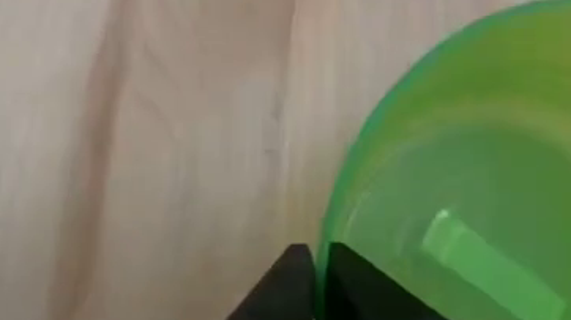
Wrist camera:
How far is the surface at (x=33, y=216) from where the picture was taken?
Around 12.6 centimeters.
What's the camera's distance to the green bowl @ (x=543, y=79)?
Around 13.5 centimeters.
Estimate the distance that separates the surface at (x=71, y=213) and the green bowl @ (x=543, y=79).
Around 12.6 centimeters.
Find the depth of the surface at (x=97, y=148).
Around 13.1 centimeters.
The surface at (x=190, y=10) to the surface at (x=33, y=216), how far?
Around 6.9 centimeters.
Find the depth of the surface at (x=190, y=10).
Around 14.3 centimeters.
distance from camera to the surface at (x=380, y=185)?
Around 13.3 centimeters.
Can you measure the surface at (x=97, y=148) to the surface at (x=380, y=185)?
Around 7.4 centimeters.
